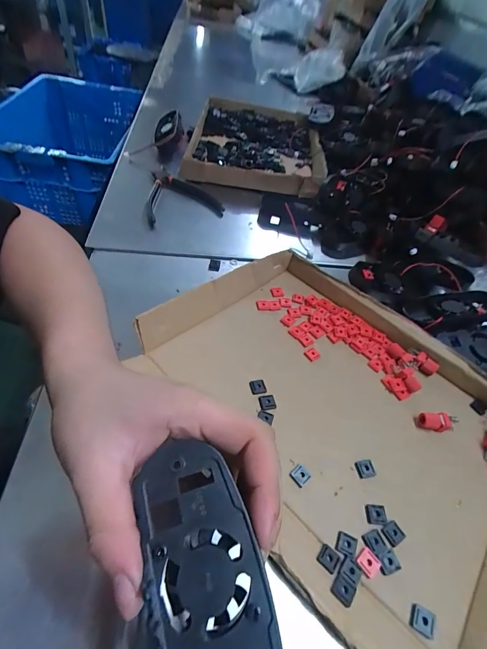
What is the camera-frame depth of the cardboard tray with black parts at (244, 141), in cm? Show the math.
Edges: (188, 143), (327, 164)
Actual size parallel to the image plane ~ 26.8 cm
Size in the image = sqrt((327 - 188)**2 + (164 - 143)**2) = 141 px
Focal length ~ 330 px
Distance = focal length * actual size / size in the image = 330 * 26.8 / 141 = 62.7 cm
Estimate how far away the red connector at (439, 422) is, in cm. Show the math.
Edges: (415, 421), (457, 421)
Actual size parallel to the image plane ~ 4.0 cm
Size in the image = 457 - 415 = 42 px
Distance = focal length * actual size / size in the image = 330 * 4.0 / 42 = 31.4 cm
